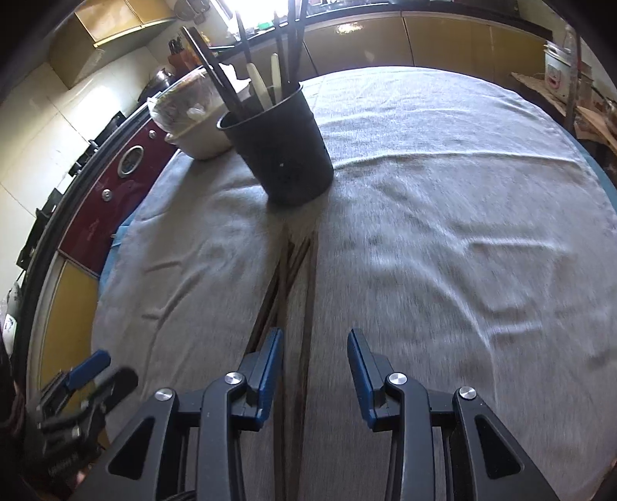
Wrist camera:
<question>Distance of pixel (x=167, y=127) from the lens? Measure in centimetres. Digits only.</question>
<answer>28.8</answer>
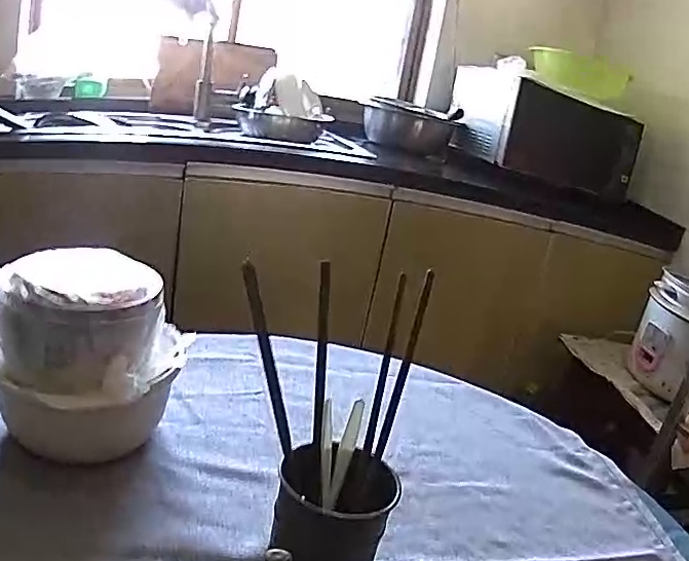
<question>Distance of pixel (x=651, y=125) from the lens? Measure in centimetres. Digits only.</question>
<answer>169.1</answer>
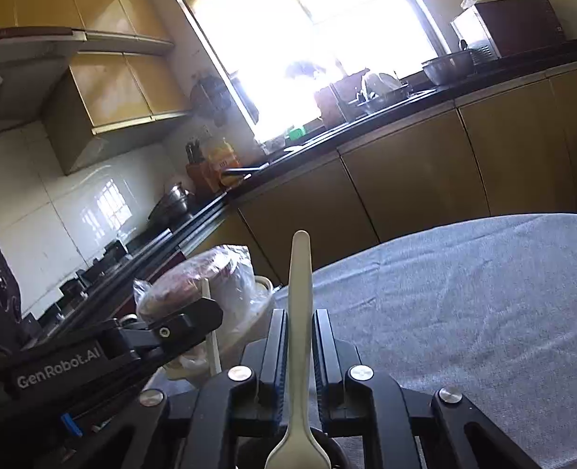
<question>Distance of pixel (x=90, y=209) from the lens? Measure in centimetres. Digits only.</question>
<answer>107.3</answer>
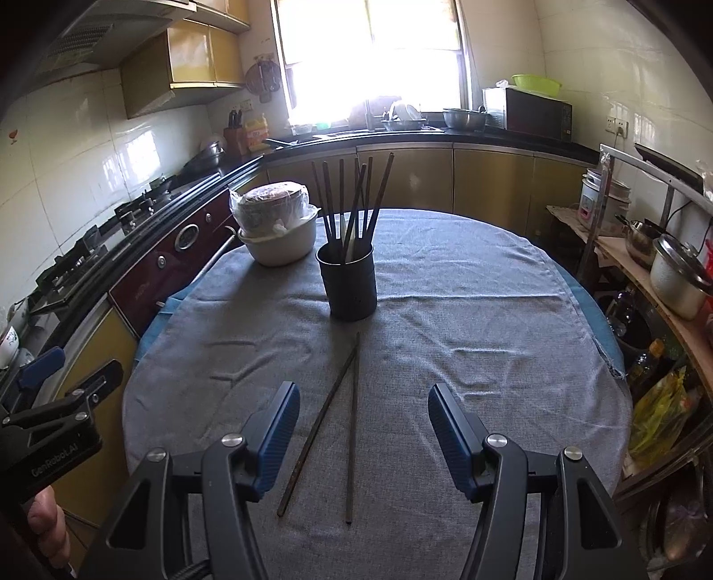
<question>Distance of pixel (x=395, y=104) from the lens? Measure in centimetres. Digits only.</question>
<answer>108.7</answer>
